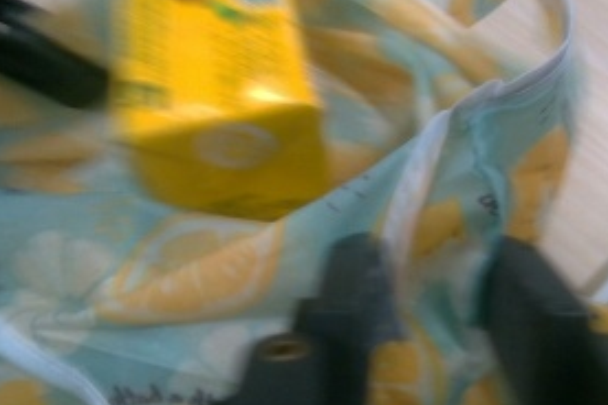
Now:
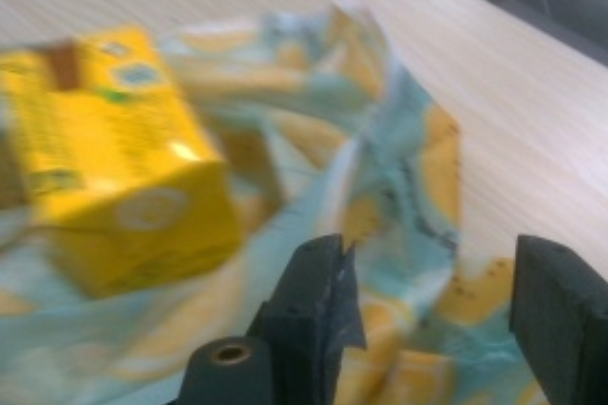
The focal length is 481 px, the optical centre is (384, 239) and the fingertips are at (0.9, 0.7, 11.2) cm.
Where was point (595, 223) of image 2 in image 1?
out of view
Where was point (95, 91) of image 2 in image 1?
[209, 3]
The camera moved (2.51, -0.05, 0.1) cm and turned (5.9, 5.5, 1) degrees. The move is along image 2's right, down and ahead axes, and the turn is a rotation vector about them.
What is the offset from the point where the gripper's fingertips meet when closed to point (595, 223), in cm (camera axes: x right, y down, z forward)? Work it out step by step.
Same point in image 1: out of view, so can't triangulate
Depth by eye: about 26.3 cm
Right of the camera = (x - centre x) * depth / focal length = (595 - 384) * 26.3 / 481 = 11.5 cm
Down from the camera = (y - centre y) * depth / focal length = (223 - 239) * 26.3 / 481 = -0.9 cm
Offset = (right, down, depth) - fingertips = (11.5, -0.9, 26.3) - (0.9, 0.7, 11.2) = (10.6, -1.6, 15.1) cm
Is that point where the fingertips would close? no
